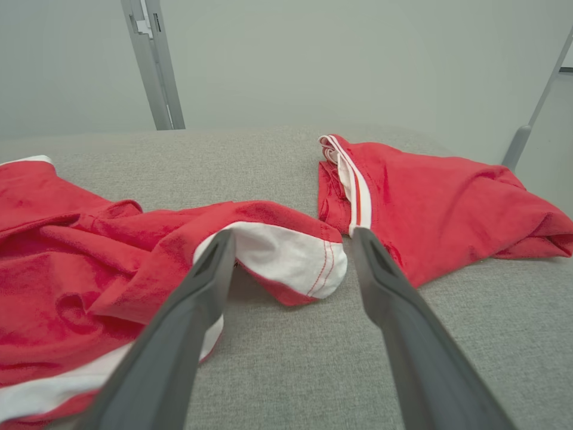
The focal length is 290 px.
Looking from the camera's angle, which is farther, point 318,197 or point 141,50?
point 141,50

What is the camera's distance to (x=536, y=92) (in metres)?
0.778

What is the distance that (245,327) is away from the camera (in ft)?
0.611

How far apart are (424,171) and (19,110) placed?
0.828m

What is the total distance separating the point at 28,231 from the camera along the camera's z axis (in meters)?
0.171

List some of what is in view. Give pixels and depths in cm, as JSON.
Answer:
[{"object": "white leg hem", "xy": [294, 256], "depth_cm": 17.2}]

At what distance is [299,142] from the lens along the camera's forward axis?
380 millimetres

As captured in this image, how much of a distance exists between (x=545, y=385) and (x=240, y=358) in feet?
0.596

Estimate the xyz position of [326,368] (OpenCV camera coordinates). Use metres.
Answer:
(0.023, 0.089, 0.171)

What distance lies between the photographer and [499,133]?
849mm

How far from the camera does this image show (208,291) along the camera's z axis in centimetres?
8.0

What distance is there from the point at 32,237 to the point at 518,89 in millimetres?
1031

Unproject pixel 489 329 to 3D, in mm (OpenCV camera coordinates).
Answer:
(134, 76, 192)

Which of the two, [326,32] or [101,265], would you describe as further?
[326,32]

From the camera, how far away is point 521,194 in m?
0.259

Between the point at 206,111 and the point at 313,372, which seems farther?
the point at 206,111

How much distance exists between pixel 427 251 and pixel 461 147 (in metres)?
0.788

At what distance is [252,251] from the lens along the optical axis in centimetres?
16.2
